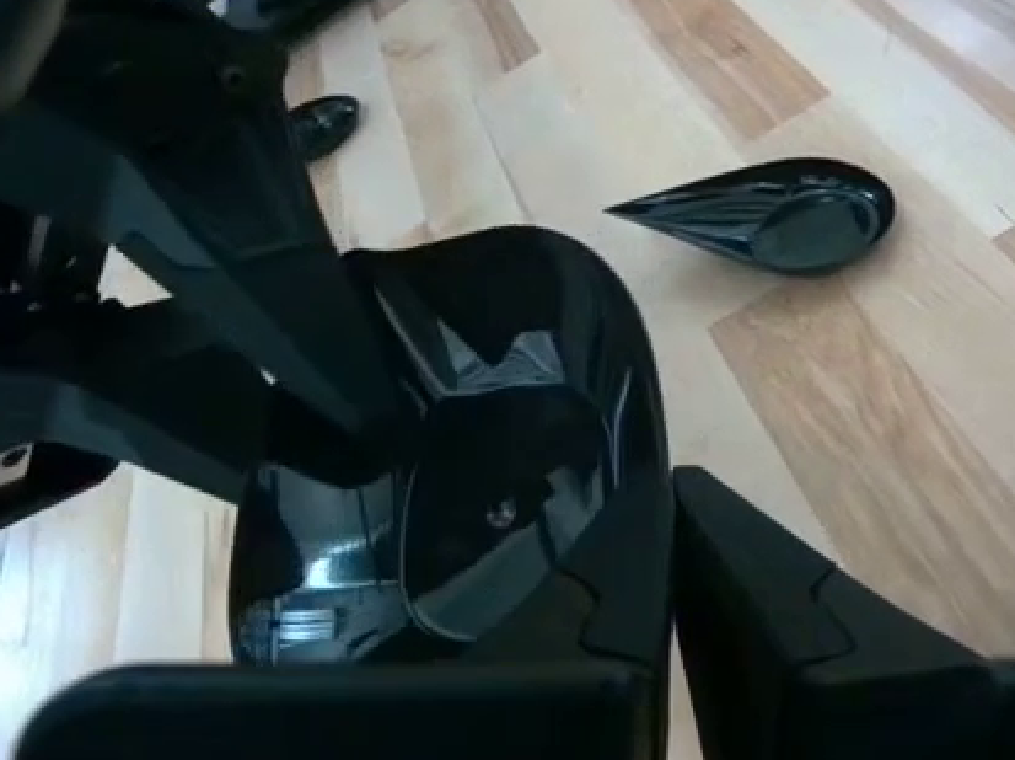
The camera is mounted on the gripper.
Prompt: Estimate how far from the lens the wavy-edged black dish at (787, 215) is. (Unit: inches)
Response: About 11.0 in from the camera.

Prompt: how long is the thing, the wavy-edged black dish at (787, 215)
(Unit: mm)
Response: Roughly 97 mm at its longest.

